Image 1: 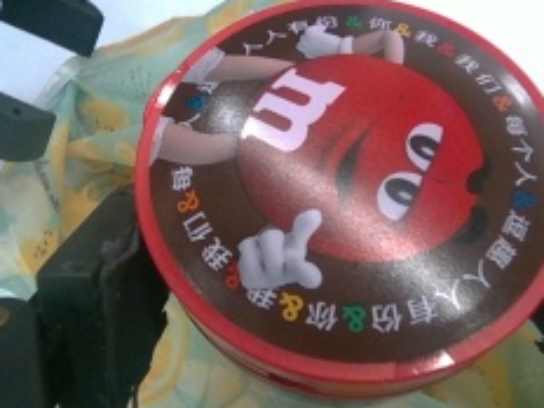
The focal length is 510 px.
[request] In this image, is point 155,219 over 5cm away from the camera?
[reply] yes
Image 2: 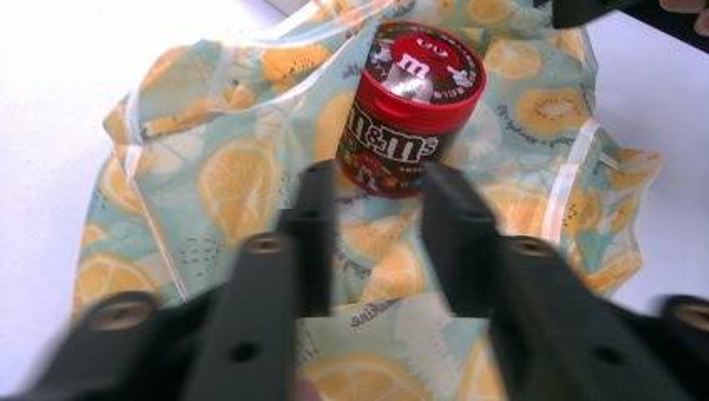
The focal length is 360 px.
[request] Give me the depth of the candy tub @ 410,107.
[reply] around 15.6cm
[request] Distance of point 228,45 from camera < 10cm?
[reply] no
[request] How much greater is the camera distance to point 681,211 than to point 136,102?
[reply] around 12.9cm
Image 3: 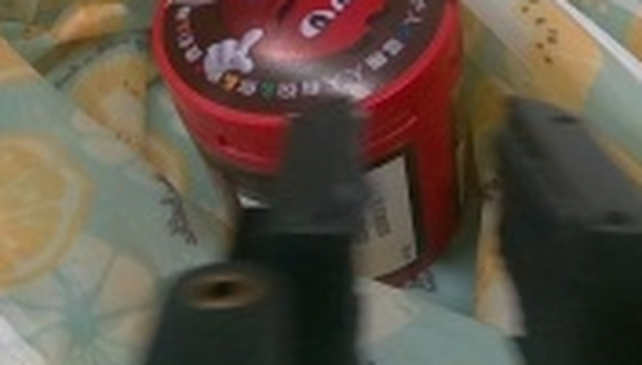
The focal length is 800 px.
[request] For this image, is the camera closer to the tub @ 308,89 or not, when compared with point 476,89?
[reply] yes
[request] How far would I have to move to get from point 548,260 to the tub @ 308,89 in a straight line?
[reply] around 7.6cm
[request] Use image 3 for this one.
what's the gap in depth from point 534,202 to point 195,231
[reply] around 10.3cm
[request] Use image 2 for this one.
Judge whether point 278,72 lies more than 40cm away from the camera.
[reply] no
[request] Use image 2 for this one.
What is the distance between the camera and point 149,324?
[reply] around 5.9cm
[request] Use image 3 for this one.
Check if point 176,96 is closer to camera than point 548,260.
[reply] no
